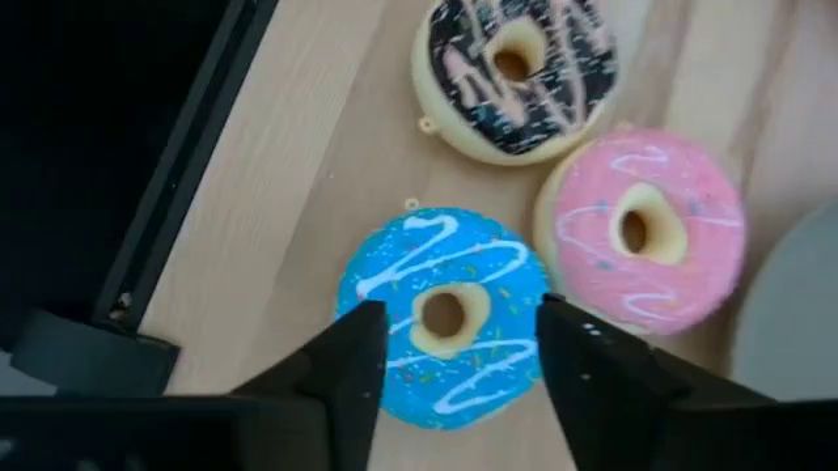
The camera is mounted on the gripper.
**If you stood in front of the camera facing into its lens, which hand would be on the side of the pink frosted donut at (642,178): left or right?**
Left

**Looking at this photo's reflection in a mirror, which side of the picture is the pink frosted donut at (642,178) on, right or left?**
Left

